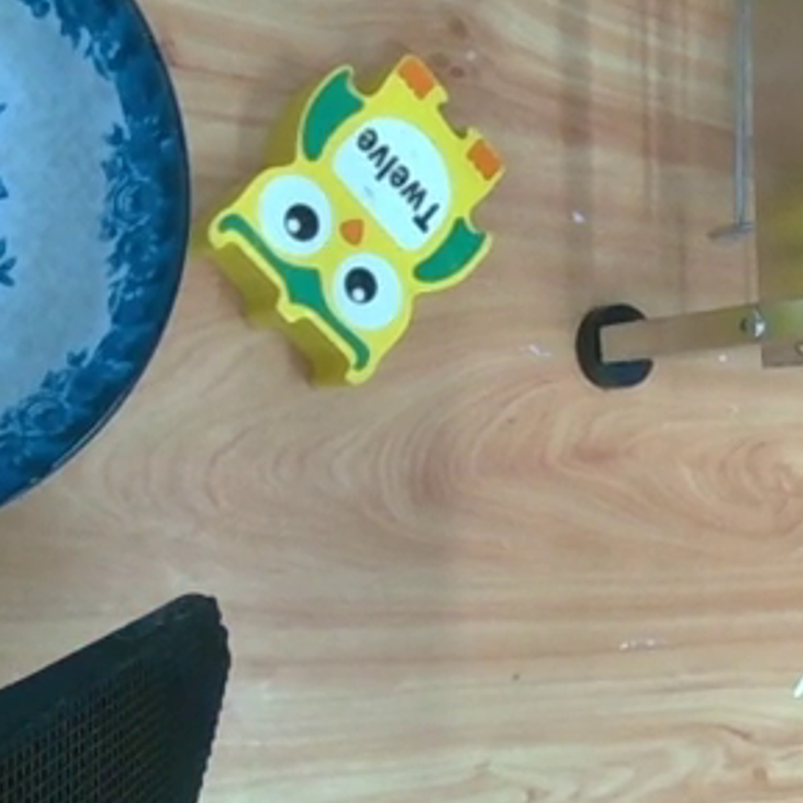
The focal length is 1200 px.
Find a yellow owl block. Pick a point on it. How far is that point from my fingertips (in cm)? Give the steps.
Where the fingertips would meet: at (568, 615), depth ≈ 14.9 cm
Yellow owl block: at (343, 237), depth ≈ 26.5 cm
Forward = object depth − fingertip depth = 26.5 − 14.9 = 11.6 cm
Right of the fingertips ≈ -5.0 cm
Down from the fingertips ≈ -6.9 cm
Distance = √(forward² + right² + down²) = √(11.6² + (-5.0)² + (-6.9)²) = 14.4 cm
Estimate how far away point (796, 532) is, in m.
0.382
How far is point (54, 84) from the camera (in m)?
0.210
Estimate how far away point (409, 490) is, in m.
0.296
